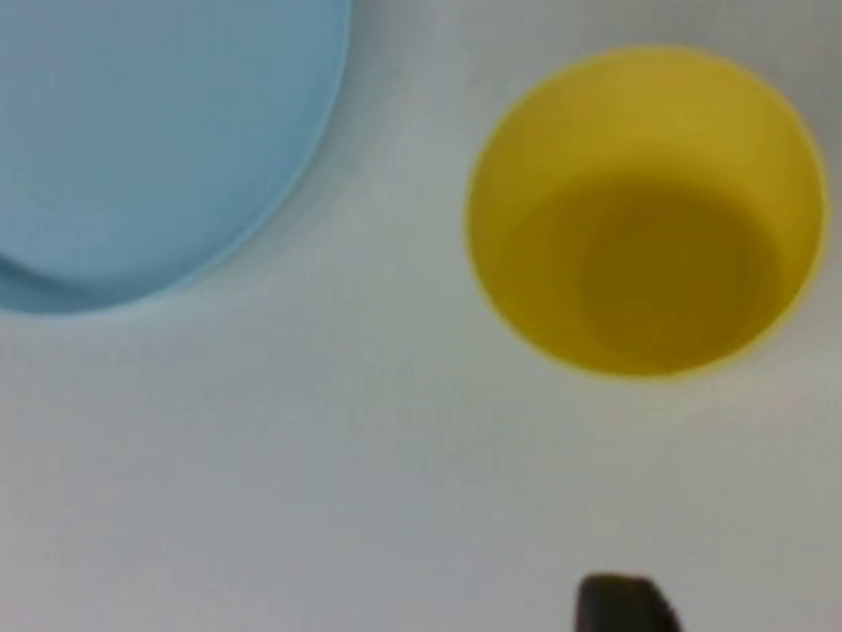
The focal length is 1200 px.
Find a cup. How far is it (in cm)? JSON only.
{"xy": [645, 215], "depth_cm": 35.4}
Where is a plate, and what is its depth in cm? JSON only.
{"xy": [95, 65], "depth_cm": 42.2}
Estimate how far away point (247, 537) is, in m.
0.38
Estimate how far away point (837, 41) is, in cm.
35.7
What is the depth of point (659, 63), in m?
0.30
